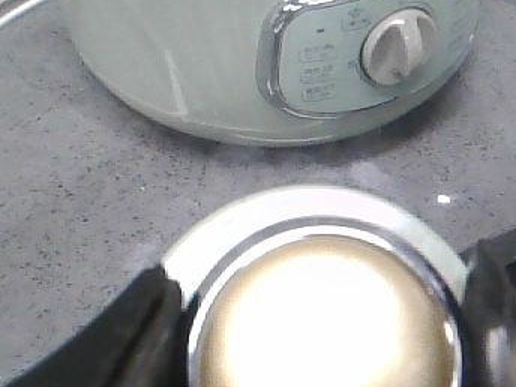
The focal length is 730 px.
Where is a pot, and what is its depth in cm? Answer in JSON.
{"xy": [344, 39], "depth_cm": 32.2}
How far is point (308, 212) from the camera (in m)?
0.125
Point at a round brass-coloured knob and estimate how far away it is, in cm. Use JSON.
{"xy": [324, 360], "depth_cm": 10.5}
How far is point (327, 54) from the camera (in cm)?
32.6
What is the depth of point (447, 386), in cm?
10.3
